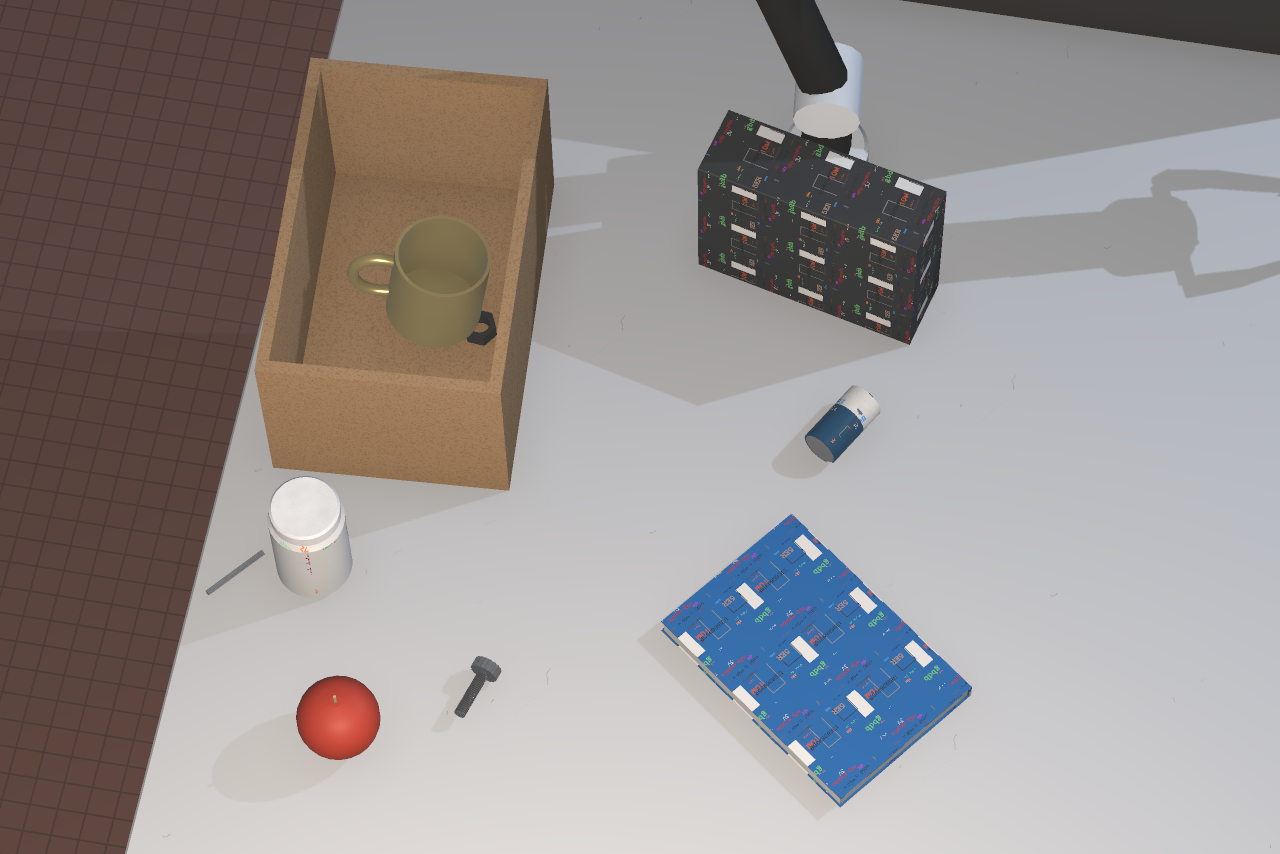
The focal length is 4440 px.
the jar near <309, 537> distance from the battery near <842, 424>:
0.46 m
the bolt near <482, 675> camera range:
3.61 m
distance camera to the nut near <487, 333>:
3.76 m
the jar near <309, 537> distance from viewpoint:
3.57 m
